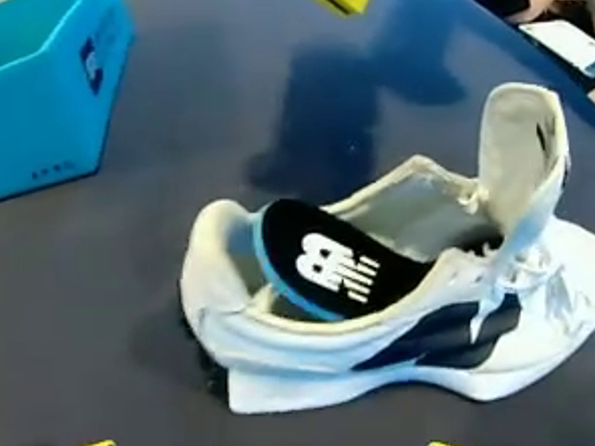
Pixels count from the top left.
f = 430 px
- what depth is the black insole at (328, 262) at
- I'd say 19.7 cm.
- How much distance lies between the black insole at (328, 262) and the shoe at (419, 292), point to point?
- My estimate is 4.5 cm.
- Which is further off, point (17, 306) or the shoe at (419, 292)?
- Looks like point (17, 306).
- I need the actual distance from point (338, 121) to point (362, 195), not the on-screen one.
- They're about 22.2 cm apart.
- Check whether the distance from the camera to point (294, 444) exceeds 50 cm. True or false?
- False.
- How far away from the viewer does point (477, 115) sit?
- Around 43.8 cm.
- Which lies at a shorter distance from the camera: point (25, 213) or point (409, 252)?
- The closer one is point (409, 252).
